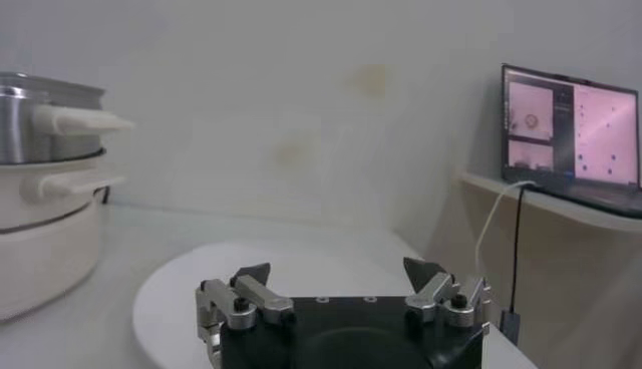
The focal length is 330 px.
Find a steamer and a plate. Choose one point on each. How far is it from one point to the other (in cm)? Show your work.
Steamer: at (46, 232), depth ≈ 31.3 cm
Plate: at (171, 291), depth ≈ 35.9 cm
Offset in the image plane ≈ 12.1 cm
Depth offset = 35.9 - 31.3 = 4.6 cm
Distance = sqrt(offset in the image plane^2 + depth offset^2) = sqrt(12.1^2 + 4.6^2) = 12.9 cm
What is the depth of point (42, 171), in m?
0.29
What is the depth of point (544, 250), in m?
0.79
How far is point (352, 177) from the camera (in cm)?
74.0
